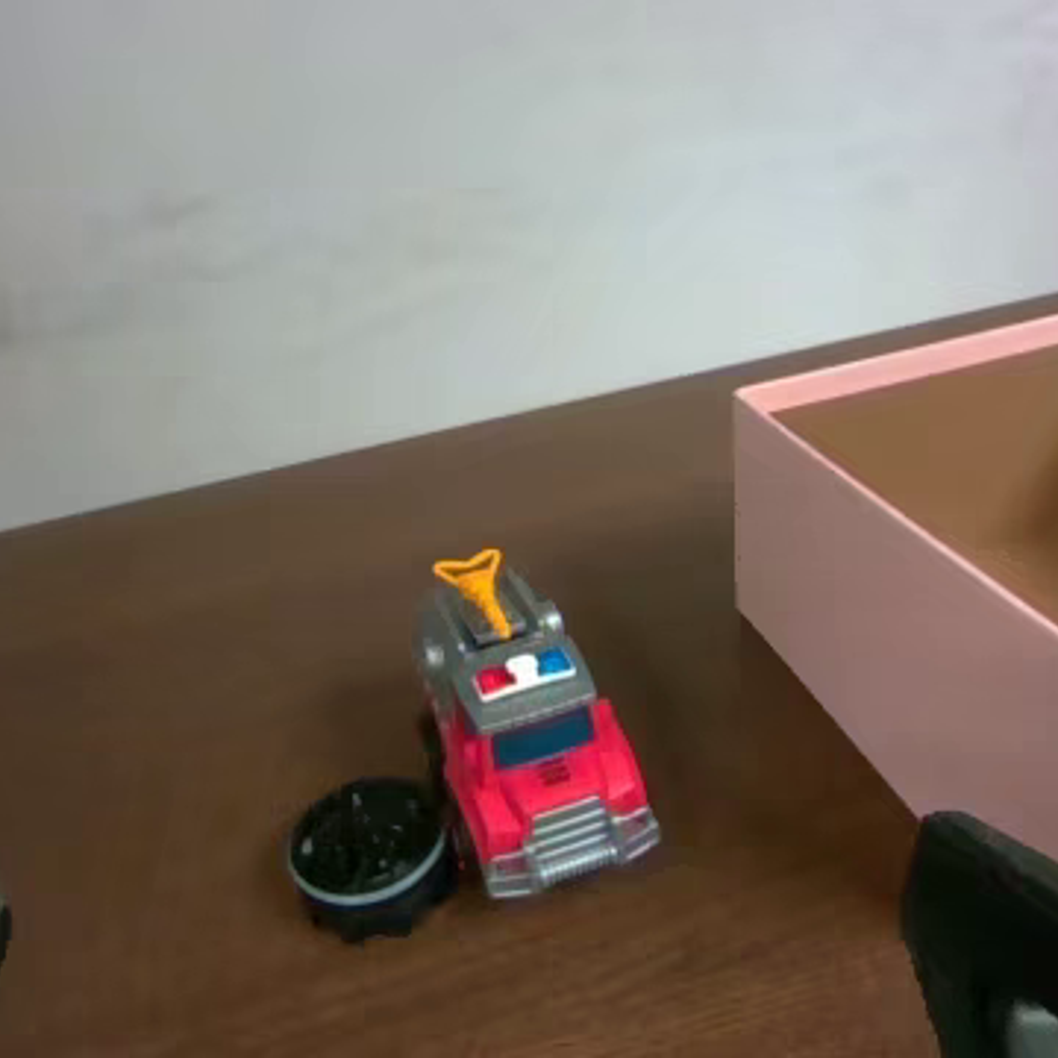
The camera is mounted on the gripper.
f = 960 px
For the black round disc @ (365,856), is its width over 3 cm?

yes

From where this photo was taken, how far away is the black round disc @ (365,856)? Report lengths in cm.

Approximately 30.3 cm.

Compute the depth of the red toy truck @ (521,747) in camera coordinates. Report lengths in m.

It's 0.286 m away.

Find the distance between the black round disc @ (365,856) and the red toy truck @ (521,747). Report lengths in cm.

Best guess: 6.4 cm.

